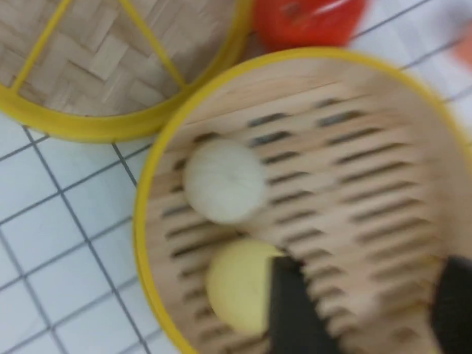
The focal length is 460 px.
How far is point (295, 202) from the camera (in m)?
0.306
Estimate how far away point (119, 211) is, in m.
0.315
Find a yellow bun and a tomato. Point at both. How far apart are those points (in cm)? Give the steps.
Yellow bun: at (238, 288), depth: about 25.8 cm
Tomato: at (308, 12), depth: about 27.5 cm
Offset across the image: about 16.6 cm
Depth offset = 27.5 - 25.8 = 1.7 cm
Distance = sqrt(offset across the image^2 + depth offset^2) = sqrt(16.6^2 + 1.7^2) = 16.7 cm
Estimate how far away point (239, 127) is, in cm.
30.0
